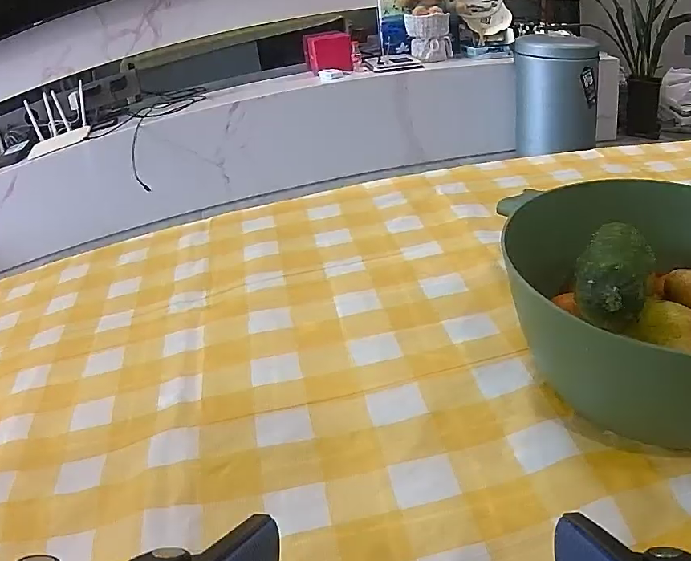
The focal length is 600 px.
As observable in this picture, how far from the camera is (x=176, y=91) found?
1848mm

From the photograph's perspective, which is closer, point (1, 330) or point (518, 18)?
point (1, 330)

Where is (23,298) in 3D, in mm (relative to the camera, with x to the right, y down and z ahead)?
(-311, 6, 520)

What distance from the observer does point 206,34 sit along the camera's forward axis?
176.1cm

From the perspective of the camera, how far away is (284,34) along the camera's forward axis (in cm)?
185.5

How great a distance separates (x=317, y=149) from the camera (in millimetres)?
1749

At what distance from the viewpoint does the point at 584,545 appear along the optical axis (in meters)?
0.106

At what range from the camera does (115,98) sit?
1776 millimetres

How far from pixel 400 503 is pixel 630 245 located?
0.159m

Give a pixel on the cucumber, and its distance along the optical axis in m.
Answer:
[615,276], 0.207 m

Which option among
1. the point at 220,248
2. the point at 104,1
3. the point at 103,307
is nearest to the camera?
the point at 103,307

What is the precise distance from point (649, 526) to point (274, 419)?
203mm

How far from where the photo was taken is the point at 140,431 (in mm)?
331

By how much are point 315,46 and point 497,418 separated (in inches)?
67.15

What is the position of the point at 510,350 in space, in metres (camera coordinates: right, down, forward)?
(0.098, 0.040, 0.345)

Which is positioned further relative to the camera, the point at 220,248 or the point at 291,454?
the point at 220,248

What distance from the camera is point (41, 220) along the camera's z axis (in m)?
1.637

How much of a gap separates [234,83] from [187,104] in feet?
0.756
